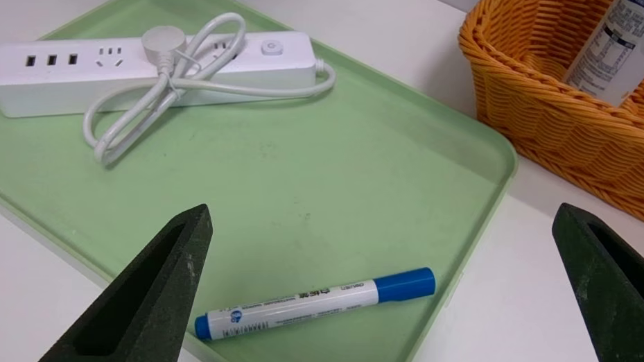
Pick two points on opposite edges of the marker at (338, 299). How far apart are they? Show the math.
Real span: about 14.4 cm
Opposite edges: (195, 329), (434, 280)
Span in pixels = sqrt((434 - 195)^2 + (329 - 280)^2) = 244 px
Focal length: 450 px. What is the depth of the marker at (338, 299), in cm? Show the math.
Distance from the camera = focal length * real span / span in pixels = 450 * 14.4 / 244 = 26.6 cm
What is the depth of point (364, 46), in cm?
42.6
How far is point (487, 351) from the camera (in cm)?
27.6
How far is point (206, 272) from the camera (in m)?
0.284
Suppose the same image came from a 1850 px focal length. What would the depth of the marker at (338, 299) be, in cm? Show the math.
Distance from the camera = focal length * real span / span in pixels = 1850 * 14.4 / 244 = 109.2 cm
